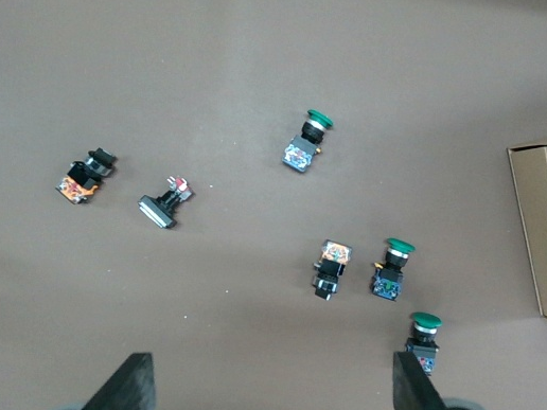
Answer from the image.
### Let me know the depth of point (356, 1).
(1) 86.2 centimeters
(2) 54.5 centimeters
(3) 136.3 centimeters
(2) 54.5 centimeters

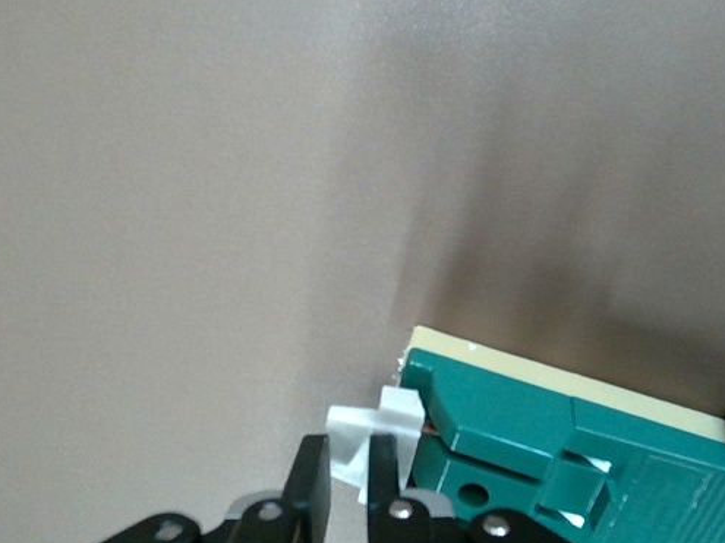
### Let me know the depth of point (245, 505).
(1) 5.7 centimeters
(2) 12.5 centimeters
(2) 12.5 centimeters

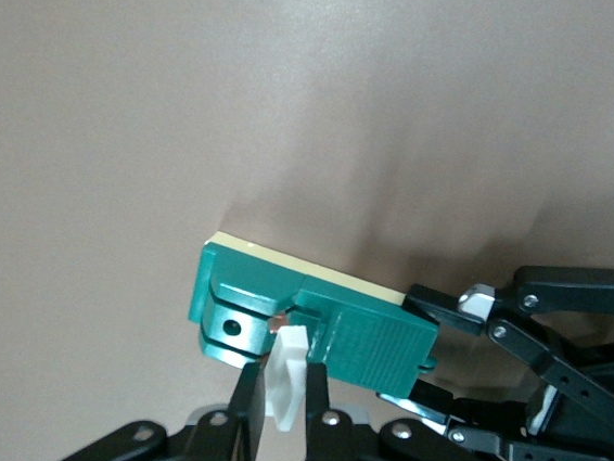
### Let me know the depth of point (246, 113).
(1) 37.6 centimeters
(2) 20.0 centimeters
(2) 20.0 centimeters

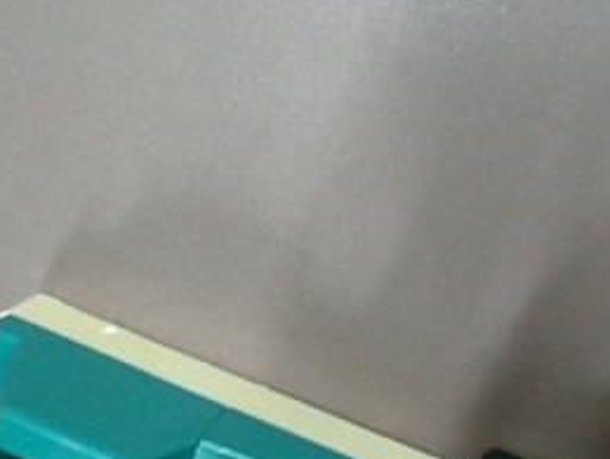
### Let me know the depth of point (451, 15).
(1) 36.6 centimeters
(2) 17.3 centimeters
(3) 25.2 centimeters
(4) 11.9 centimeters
(2) 17.3 centimeters

